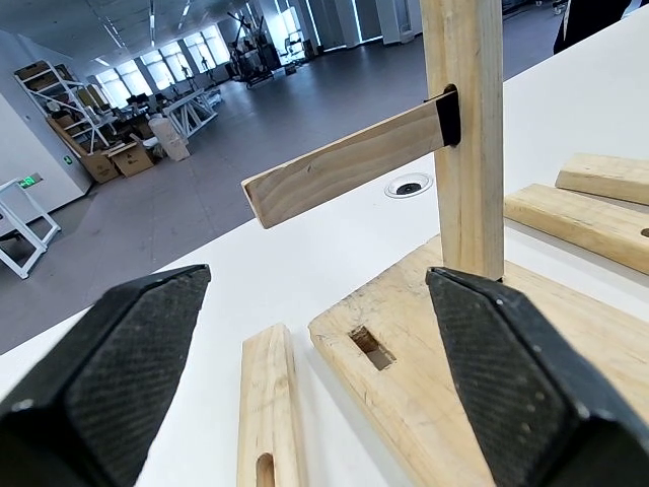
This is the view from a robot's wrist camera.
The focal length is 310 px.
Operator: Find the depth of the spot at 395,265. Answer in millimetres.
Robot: Approximately 242 mm.
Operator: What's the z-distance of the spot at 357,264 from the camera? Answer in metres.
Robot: Around 0.301 m.
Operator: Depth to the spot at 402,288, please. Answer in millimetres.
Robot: Maybe 223 mm.
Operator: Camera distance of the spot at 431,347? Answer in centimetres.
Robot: Somewhere near 18.1 cm.
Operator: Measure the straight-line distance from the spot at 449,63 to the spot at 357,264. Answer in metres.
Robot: About 0.189 m apart.
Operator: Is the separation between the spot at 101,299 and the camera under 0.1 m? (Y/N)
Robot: Y.
